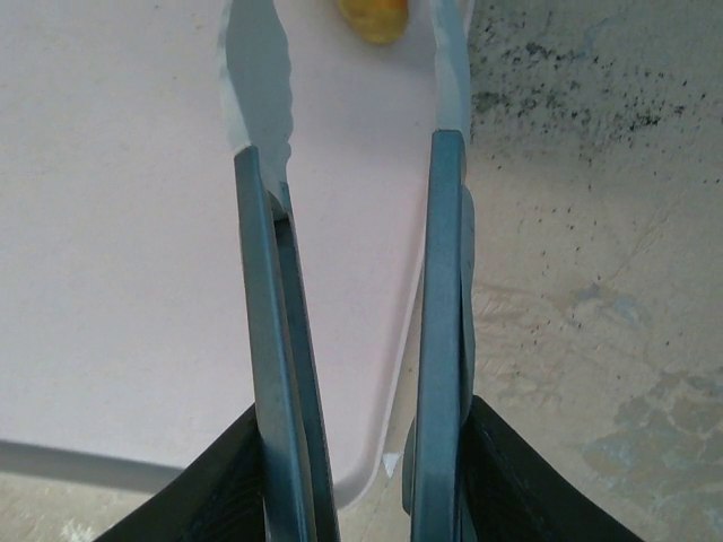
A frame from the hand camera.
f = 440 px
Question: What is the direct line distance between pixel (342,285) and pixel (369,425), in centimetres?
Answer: 7.3 centimetres

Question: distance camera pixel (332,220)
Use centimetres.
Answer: 21.5 centimetres

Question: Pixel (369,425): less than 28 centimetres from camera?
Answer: yes

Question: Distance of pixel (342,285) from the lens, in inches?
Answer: 8.6 inches

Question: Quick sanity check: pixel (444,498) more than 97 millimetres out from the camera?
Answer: no

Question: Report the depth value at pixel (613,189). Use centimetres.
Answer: 22.4 centimetres

